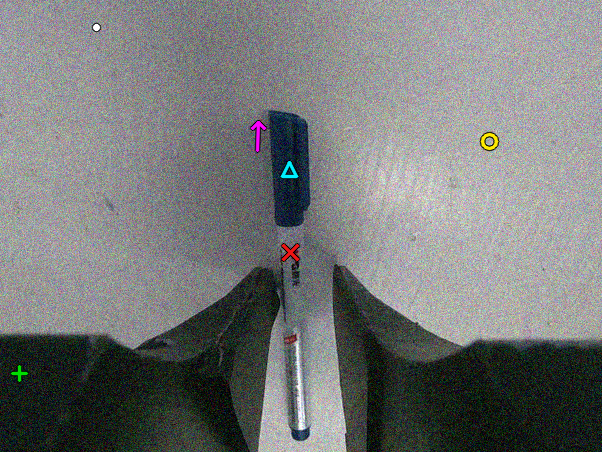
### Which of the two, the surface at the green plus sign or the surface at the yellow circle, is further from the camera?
Probably the surface at the yellow circle.

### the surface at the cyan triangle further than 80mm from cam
Yes

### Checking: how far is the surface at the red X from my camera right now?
Looks like 143mm.

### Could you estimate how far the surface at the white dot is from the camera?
Roughly 125mm.

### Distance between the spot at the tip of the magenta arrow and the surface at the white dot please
They're about 63mm apart.

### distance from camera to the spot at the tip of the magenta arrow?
Looks like 136mm.

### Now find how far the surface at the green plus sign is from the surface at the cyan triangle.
Straight line: 109mm.

